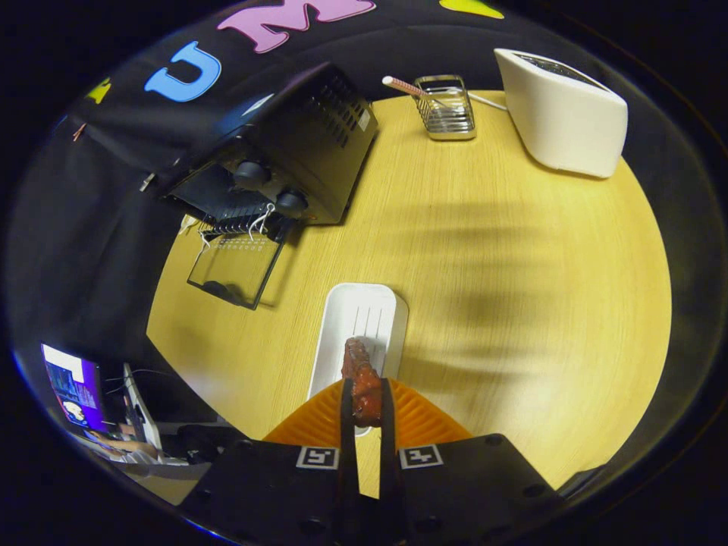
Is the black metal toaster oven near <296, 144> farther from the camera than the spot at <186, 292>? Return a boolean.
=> false
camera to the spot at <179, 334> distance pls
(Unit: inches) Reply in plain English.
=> Roughly 18.6 in from the viewpoint.
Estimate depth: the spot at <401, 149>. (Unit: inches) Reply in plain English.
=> The depth is 13.8 in.
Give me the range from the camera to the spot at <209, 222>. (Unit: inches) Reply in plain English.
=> It's roughly 17.5 in from the lens.
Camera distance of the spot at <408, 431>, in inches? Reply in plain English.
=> Looks like 3.1 in.
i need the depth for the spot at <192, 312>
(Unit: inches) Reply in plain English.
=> 18.5 in, roughly.
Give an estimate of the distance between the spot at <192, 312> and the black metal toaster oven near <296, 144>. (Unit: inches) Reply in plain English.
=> Around 19.0 in.
